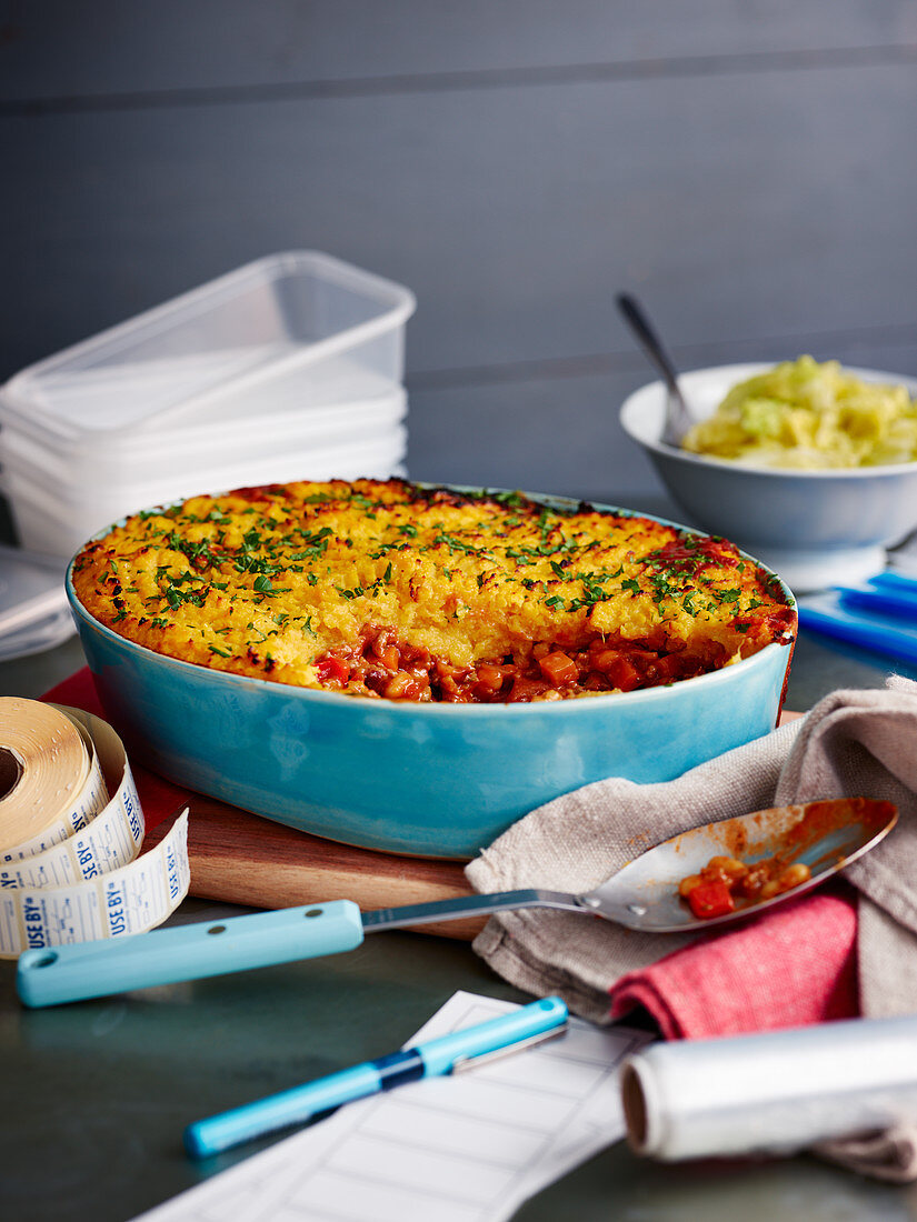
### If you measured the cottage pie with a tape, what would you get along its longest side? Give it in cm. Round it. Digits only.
32

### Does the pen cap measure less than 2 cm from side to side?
yep

